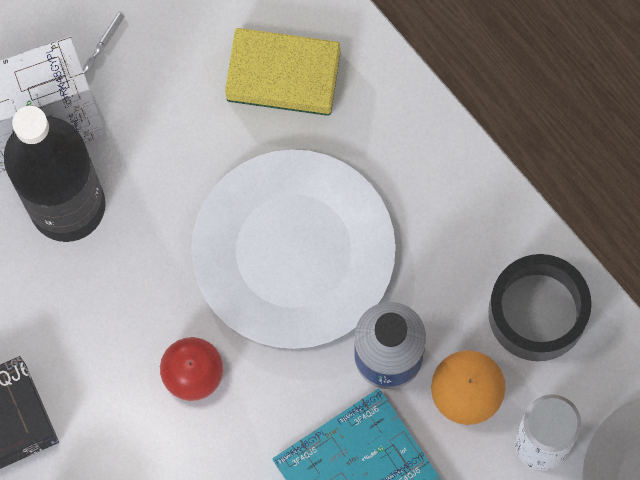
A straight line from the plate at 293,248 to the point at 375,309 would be 0.15 metres long.
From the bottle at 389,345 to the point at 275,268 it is 0.20 metres.
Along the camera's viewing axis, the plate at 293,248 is 2.48 metres out.
